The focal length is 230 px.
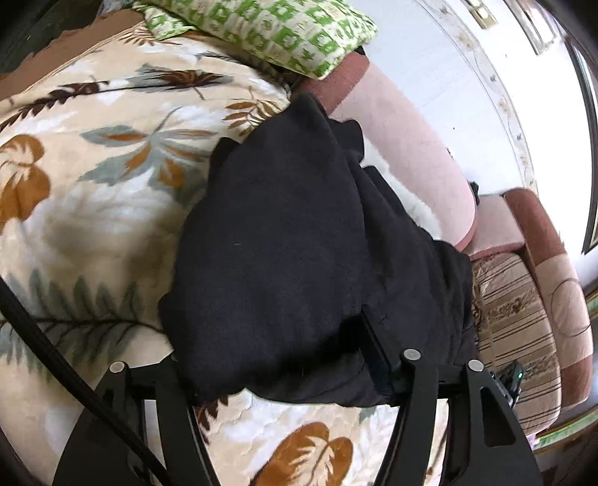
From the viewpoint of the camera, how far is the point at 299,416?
0.571 feet

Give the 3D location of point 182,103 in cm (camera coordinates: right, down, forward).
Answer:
(-15.2, -19.1, 22.9)

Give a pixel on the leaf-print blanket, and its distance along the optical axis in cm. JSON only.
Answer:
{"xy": [111, 186], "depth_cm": 14.2}

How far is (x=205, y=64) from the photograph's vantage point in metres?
0.272

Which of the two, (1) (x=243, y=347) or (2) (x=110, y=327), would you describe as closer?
(1) (x=243, y=347)

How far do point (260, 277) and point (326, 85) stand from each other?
48.2cm

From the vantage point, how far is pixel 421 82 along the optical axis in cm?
53.4

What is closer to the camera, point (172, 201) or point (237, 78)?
point (172, 201)

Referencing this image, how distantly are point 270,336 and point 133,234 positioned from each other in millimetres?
131

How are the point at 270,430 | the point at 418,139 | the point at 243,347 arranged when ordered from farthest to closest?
the point at 418,139, the point at 270,430, the point at 243,347

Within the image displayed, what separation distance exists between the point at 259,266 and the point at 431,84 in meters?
0.852

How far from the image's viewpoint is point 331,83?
0.396 meters

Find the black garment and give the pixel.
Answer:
[299,243]

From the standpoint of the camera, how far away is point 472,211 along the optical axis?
2.157 feet

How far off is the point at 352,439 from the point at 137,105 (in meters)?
0.467

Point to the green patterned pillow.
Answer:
(280,29)

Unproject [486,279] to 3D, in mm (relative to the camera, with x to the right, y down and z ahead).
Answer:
(740, 118, 669)

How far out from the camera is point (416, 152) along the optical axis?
19.42 inches

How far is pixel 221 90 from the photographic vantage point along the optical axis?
0.928 ft

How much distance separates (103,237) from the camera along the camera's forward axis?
0.395ft
